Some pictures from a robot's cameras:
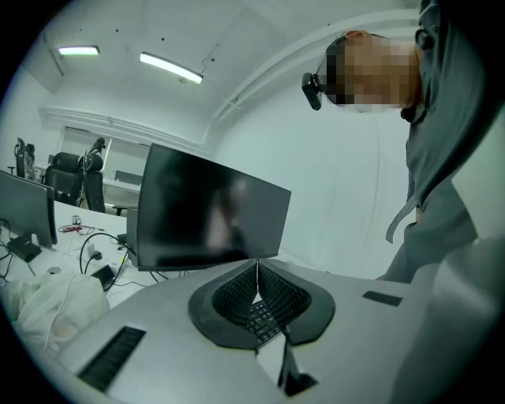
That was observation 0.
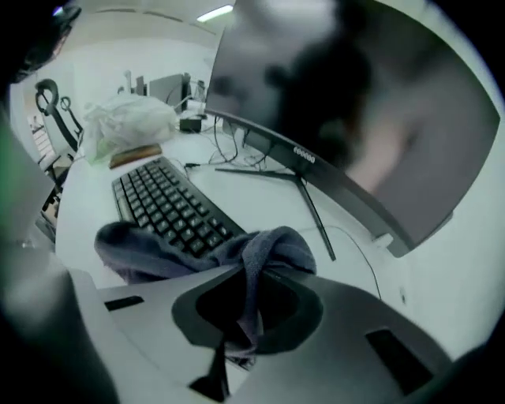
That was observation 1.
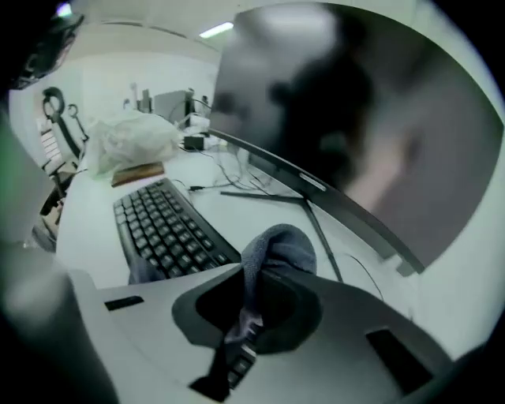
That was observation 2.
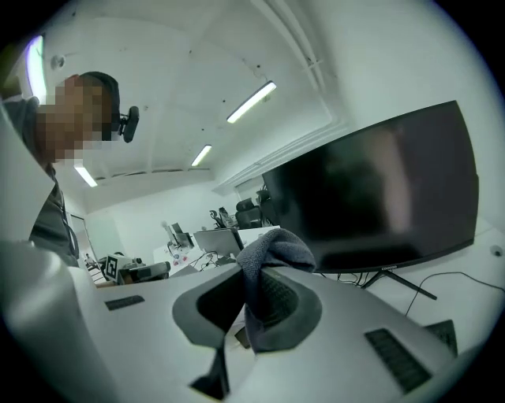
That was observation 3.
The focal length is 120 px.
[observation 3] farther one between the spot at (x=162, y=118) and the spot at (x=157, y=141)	The spot at (x=157, y=141)
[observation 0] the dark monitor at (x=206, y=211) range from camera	0.35 metres
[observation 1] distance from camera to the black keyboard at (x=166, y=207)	0.15 metres
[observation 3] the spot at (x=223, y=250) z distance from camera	0.91 metres
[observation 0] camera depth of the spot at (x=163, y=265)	0.28 metres
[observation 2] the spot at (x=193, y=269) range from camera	0.13 metres
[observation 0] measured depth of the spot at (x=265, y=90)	1.57 metres
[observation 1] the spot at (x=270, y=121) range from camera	0.20 metres
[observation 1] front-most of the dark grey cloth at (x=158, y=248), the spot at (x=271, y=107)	The dark grey cloth at (x=158, y=248)
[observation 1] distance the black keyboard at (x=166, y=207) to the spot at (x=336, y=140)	0.28 metres
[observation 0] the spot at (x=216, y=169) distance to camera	0.35 metres
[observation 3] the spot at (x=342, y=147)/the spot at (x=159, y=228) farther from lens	The spot at (x=159, y=228)
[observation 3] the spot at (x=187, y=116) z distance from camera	2.00 metres
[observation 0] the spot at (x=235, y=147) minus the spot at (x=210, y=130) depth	-0.50 metres
